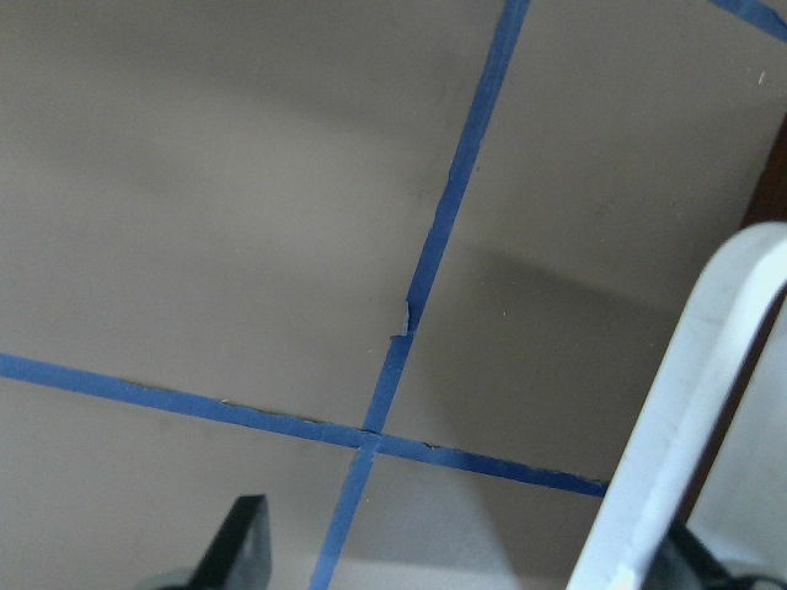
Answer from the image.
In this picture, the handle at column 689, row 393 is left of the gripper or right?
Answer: Right
